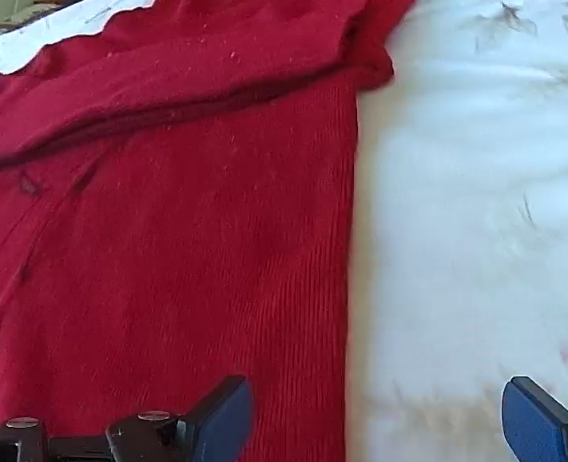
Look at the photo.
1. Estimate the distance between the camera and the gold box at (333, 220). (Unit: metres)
not in frame
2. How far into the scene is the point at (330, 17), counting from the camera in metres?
0.344
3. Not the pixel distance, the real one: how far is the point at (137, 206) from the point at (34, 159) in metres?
0.141
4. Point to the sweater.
(156, 236)
